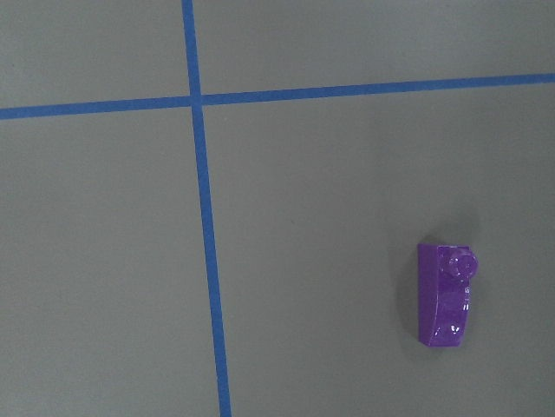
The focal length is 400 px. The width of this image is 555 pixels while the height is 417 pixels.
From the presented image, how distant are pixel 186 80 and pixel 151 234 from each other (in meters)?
0.145

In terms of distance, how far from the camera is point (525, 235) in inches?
15.78

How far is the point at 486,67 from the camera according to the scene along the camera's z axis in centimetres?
40.3

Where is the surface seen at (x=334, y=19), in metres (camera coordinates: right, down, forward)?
(0.054, -0.184, 0.389)

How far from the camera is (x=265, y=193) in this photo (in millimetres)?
376

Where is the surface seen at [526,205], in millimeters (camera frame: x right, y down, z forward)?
(249, -5, 402)

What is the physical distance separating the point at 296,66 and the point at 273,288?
21.0cm

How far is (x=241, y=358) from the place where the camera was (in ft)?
1.207

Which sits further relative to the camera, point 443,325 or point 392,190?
point 392,190

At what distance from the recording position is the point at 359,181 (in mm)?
385

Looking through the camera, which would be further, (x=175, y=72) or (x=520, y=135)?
(x=520, y=135)

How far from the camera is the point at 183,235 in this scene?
0.366 metres

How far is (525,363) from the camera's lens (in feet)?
1.299

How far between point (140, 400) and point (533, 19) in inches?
20.97

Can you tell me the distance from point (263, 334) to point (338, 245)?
108 mm

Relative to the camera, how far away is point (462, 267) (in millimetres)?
335

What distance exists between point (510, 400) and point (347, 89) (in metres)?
0.342

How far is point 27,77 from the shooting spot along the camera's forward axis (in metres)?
0.358

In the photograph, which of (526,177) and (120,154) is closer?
(120,154)

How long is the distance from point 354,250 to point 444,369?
0.145 meters

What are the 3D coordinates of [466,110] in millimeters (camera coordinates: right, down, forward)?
(187, -99, 399)
